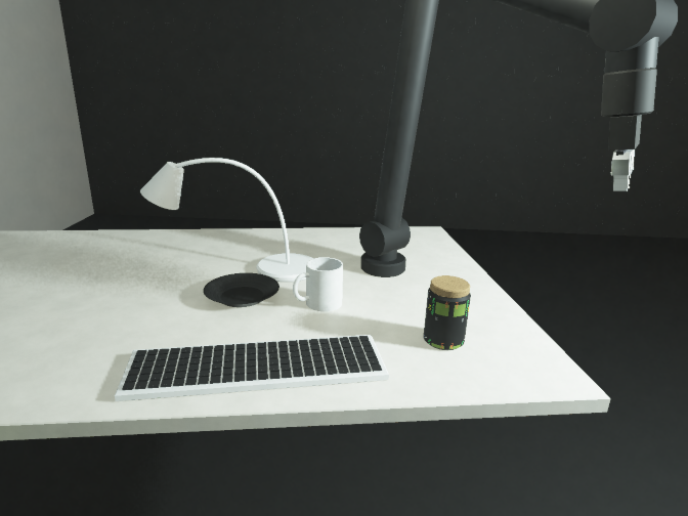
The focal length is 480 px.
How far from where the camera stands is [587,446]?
1787mm

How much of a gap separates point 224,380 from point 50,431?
0.255 meters

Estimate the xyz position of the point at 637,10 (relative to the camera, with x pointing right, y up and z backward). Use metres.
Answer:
(0.410, 0.346, -0.690)

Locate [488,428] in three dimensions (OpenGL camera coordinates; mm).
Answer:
(551, -650, -1859)

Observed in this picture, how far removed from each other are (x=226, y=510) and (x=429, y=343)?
97.7cm

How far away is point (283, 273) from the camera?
1174 mm

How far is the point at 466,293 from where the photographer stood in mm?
872

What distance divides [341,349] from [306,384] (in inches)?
4.18

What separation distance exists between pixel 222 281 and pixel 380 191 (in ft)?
1.410

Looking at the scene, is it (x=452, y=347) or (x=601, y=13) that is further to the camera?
(x=452, y=347)

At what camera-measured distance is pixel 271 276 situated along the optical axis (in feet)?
3.836

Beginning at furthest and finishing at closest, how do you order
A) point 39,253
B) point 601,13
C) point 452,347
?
point 39,253, point 452,347, point 601,13

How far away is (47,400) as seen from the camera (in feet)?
2.408

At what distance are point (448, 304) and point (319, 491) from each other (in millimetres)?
991

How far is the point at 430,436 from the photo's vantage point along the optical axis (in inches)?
71.08

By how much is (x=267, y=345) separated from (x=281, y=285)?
295mm

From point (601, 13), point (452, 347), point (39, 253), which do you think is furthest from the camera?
point (39, 253)

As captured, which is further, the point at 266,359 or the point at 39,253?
the point at 39,253

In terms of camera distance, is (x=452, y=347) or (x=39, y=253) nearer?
(x=452, y=347)

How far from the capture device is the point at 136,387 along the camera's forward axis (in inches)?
29.34

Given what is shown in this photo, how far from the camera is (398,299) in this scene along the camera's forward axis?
1.103 metres

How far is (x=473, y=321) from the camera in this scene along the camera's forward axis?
1.015m

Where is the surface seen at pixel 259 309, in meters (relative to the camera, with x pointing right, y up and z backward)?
(-0.182, -0.111, -1.035)
